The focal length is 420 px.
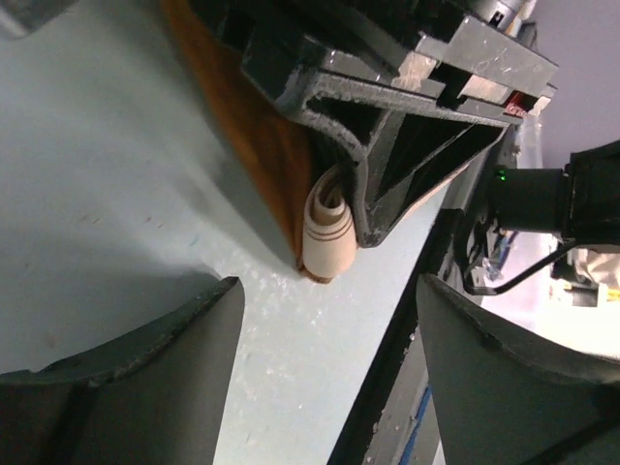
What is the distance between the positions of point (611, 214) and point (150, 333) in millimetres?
354

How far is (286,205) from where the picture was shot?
169 millimetres

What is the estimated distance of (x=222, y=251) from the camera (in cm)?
15.1

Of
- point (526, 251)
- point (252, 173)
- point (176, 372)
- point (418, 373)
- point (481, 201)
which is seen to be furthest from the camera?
point (526, 251)

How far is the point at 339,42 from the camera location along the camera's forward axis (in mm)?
84

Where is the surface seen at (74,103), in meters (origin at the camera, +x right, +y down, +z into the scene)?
(-0.060, -0.033, 0.109)

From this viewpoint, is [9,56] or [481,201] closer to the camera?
[9,56]

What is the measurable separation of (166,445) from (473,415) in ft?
0.217

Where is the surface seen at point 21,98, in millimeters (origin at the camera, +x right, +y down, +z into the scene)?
(-67, -31, 100)

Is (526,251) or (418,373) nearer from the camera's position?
(418,373)

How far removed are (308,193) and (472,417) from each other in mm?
104

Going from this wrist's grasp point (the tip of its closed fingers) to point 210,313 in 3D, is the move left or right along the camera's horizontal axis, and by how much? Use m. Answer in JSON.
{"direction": "left", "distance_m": 0.033}

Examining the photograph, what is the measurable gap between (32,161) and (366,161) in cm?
8.7

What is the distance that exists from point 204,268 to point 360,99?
8.1 centimetres

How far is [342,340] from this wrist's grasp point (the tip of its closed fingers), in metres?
0.082

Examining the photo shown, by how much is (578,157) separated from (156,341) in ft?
1.263

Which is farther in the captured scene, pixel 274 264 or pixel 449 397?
pixel 274 264

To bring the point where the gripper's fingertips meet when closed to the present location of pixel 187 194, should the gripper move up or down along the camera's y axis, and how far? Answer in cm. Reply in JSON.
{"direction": "up", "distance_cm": 3.2}

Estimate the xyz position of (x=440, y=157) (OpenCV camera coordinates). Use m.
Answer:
(0.052, -0.030, 0.162)

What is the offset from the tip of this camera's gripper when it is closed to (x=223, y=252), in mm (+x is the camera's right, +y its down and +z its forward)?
(-37, -12, 2)

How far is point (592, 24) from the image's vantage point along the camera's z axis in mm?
523

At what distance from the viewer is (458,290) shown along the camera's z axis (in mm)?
358

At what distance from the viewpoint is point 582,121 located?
2.022 feet

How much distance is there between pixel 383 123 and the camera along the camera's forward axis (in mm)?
117

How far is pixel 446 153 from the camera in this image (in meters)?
0.161

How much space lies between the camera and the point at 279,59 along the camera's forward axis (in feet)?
0.289

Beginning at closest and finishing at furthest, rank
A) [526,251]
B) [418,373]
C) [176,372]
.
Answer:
[176,372], [418,373], [526,251]
